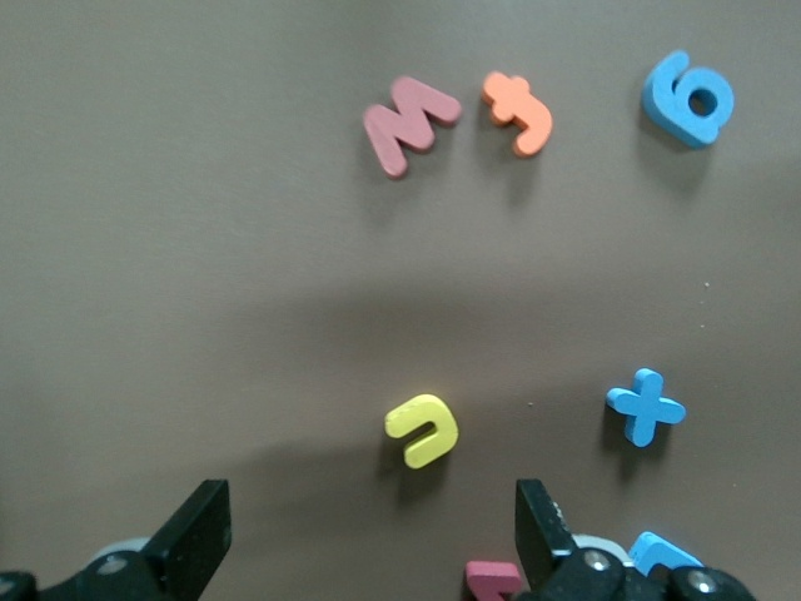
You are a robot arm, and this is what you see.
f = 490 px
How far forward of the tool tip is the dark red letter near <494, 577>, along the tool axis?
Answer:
2.5 cm
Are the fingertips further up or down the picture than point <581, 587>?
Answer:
Up
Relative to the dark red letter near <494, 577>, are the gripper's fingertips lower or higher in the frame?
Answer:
Higher
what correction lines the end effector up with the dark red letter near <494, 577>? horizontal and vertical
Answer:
Right 4.7 cm; down 4.9 cm
